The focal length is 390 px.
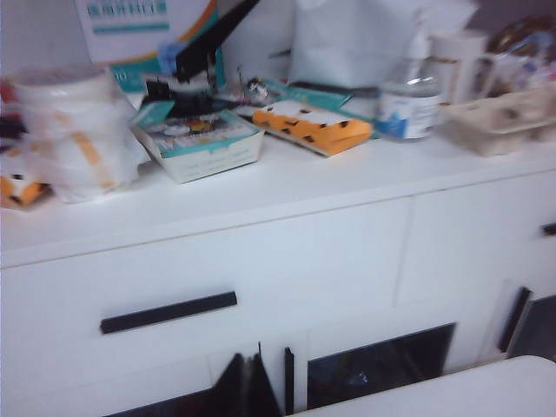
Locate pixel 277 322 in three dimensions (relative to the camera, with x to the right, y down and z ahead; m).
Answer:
(-0.010, 0.151, 0.527)

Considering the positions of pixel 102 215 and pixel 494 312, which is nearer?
pixel 102 215

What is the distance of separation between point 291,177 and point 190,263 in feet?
0.511

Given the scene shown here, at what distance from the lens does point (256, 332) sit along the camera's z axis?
1.723 ft

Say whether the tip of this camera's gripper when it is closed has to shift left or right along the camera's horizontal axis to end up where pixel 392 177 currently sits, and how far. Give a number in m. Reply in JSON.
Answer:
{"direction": "right", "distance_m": 0.138}

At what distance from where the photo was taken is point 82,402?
499mm

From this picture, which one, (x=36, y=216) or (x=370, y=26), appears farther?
(x=370, y=26)

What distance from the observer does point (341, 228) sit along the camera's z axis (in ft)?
1.549

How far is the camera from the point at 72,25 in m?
0.734

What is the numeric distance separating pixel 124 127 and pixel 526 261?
601mm

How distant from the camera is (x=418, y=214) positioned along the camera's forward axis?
49.5 cm

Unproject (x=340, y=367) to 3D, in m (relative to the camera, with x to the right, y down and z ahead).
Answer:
(0.087, 0.247, 0.620)

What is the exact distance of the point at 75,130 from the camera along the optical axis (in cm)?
39.0

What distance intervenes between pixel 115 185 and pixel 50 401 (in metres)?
0.283

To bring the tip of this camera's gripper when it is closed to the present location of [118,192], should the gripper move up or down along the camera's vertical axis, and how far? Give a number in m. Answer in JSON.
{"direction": "up", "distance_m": 0.057}

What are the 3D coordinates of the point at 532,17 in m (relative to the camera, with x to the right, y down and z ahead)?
(0.545, -0.424, 0.870)

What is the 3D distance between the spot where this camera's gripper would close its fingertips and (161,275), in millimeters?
364

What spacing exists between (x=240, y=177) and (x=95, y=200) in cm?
16.3

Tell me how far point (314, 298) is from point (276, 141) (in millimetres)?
230

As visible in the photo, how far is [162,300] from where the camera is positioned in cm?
45.2

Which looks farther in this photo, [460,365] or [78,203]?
[460,365]

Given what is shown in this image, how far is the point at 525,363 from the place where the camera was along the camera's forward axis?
0.630 metres

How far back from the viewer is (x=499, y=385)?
23.58 inches

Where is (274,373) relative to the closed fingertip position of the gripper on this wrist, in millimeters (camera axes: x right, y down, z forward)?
(-7, 203, 485)

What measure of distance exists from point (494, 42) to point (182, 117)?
71.1 centimetres
